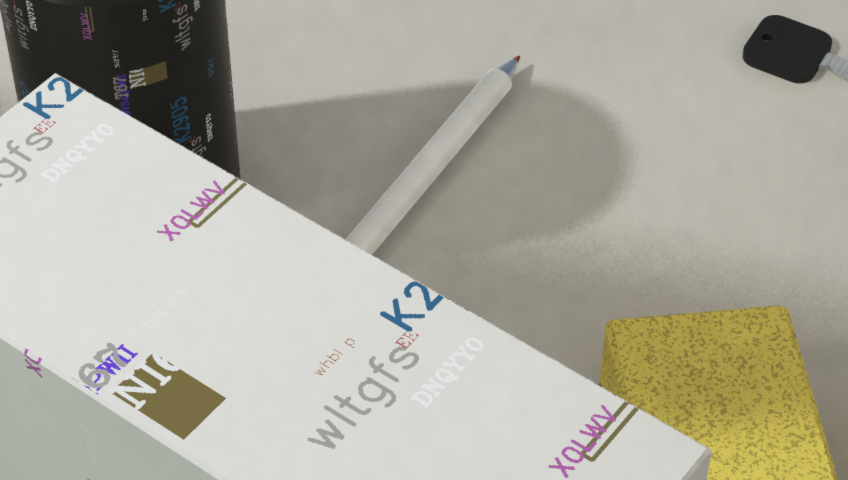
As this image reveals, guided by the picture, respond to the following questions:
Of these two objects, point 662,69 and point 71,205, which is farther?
point 662,69

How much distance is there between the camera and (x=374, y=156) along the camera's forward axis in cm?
74.8

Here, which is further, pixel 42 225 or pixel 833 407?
pixel 833 407

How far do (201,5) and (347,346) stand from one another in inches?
9.73

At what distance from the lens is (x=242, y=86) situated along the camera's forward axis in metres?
0.77

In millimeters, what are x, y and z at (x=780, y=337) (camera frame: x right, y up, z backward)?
(108, -29, -648)

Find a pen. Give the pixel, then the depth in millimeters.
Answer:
(433, 158), 734 millimeters

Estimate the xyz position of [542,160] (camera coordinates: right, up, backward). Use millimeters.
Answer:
(41, 28, -747)

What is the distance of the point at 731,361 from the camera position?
0.64 meters

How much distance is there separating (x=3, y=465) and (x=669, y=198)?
1.076ft

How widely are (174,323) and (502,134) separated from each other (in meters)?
0.34

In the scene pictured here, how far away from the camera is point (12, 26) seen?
648mm

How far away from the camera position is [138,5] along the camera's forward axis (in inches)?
24.65

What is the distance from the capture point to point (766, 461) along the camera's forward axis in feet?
2.02

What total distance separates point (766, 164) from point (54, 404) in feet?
1.24

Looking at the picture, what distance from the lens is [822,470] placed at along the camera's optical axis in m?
0.61

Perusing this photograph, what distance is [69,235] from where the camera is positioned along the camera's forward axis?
44.1 centimetres

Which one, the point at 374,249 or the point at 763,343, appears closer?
the point at 763,343
